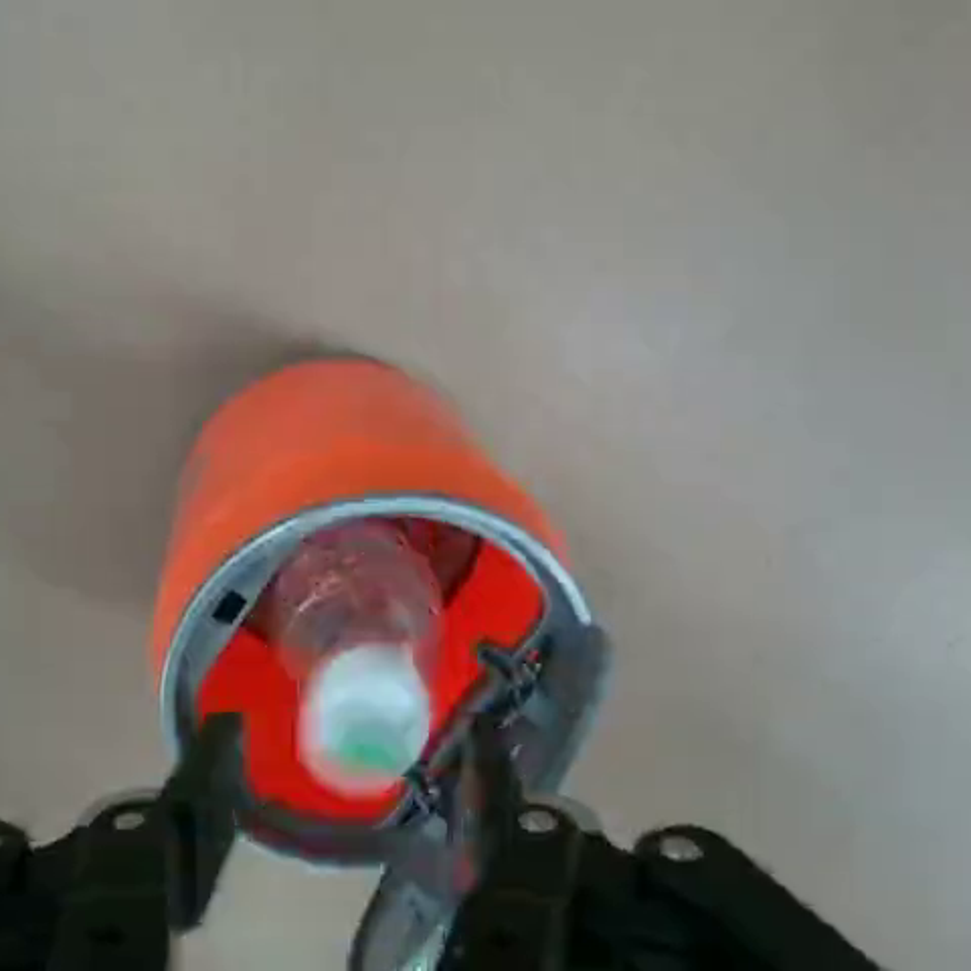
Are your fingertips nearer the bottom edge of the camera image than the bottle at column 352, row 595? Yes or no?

yes

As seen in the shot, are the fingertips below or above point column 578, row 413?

below

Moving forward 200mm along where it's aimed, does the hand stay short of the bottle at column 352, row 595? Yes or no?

no

